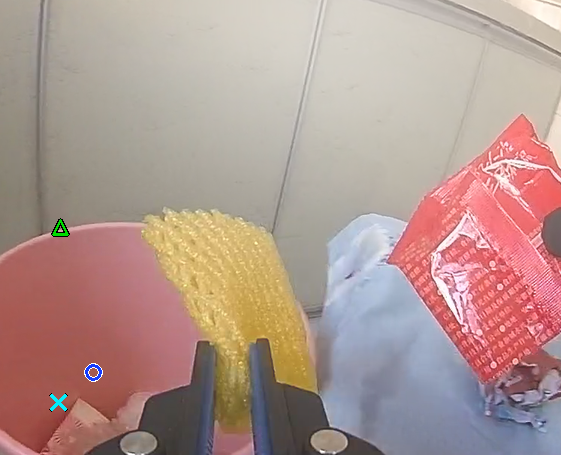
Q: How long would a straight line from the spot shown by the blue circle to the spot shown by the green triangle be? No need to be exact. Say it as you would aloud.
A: three hundred thirty-three millimetres
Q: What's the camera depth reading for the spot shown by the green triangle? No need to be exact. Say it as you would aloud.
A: six hundred forty-two millimetres
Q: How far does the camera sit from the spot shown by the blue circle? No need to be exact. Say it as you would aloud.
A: three hundred eighty-four millimetres
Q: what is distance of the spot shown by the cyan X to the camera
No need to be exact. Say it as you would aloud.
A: three hundred sixty-one millimetres
